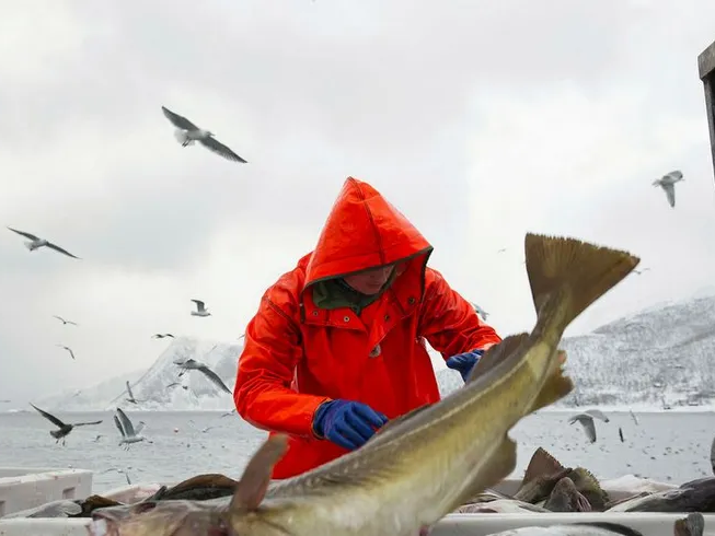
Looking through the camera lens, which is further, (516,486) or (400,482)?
(516,486)

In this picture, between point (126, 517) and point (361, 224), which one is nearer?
point (126, 517)

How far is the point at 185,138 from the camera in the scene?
10.2 metres

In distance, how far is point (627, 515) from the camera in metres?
2.16

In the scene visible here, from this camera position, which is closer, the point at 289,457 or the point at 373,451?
the point at 373,451

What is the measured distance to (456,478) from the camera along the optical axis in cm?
162

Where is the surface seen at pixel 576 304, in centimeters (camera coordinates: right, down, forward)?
(50, 8, 182)

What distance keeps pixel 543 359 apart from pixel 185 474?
68.6ft

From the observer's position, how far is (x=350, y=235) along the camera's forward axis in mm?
3445

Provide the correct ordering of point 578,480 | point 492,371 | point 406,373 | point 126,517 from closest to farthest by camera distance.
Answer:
point 126,517 → point 492,371 → point 578,480 → point 406,373

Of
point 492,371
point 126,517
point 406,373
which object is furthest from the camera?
point 406,373

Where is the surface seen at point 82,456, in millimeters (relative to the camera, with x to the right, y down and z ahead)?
(-10948, 7524, 30626)

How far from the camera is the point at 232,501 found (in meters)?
1.36

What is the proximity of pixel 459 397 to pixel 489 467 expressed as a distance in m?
0.16

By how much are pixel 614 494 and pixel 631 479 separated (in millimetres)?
342

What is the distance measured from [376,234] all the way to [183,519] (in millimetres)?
2203

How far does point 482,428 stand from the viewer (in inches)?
66.1

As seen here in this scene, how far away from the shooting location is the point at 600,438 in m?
46.7

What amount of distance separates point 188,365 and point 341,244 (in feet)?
30.7

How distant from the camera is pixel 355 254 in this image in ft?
11.2

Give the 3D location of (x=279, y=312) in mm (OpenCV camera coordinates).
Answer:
(-360, 205, 3589)

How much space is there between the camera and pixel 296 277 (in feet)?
12.2

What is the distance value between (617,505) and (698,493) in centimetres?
31
